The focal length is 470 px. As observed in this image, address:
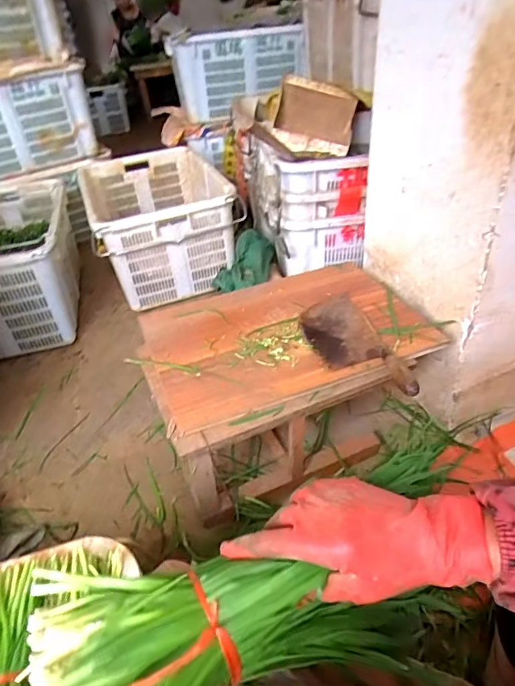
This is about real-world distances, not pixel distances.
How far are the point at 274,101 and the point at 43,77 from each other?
2.668 feet

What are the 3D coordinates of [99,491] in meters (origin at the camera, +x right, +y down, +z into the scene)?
(-0.349, 0.330, 1.034)

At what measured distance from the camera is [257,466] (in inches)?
40.55

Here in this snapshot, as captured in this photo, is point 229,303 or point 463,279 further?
point 229,303

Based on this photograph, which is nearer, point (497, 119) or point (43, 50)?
point (497, 119)

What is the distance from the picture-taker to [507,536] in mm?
314

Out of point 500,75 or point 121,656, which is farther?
point 500,75

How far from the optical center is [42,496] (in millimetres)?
1042

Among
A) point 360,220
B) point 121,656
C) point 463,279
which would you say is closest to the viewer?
point 121,656

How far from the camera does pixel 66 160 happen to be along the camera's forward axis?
179.8cm

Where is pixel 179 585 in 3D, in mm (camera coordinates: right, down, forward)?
(-55, 171, 330)

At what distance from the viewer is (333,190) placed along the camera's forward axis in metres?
1.183

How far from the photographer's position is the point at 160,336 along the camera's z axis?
0.971 meters

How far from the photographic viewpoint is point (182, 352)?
3.043ft

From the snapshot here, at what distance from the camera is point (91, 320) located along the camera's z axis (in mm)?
1524

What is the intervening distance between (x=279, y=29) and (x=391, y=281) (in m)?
1.358

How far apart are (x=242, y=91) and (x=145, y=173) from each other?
56.3cm

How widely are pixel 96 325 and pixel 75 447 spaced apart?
0.481 metres

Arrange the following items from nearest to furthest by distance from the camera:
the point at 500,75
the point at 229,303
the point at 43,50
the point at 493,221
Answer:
the point at 500,75, the point at 493,221, the point at 229,303, the point at 43,50

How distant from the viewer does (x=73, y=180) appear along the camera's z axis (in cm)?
178.1

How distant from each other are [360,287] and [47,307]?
88.3 centimetres

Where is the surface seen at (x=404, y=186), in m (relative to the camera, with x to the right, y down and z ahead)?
(0.303, -0.324, 0.963)

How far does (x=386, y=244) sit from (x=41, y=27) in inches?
55.99
